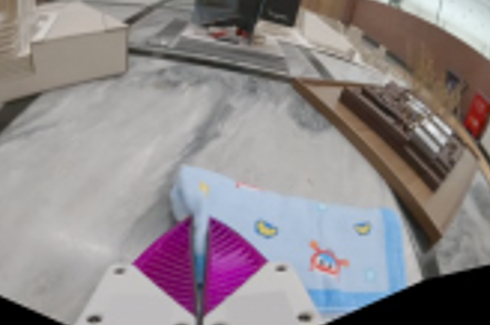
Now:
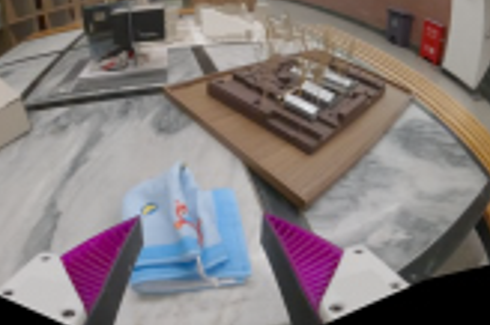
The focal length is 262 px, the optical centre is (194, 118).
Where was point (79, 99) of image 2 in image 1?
[189, 58]
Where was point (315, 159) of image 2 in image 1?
[436, 197]
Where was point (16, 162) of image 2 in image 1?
[102, 108]
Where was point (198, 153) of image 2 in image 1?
[349, 163]
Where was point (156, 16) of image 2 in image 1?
out of view
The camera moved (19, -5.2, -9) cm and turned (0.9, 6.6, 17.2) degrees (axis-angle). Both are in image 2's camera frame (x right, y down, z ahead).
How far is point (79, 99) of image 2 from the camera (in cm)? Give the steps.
In image 1: (189, 58)
Lens distortion: too large to triangulate
Estimated depth ~ 64.6 cm
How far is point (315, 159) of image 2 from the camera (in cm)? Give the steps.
In image 1: (436, 197)
Lens distortion: too large to triangulate
Estimated depth ~ 40.0 cm
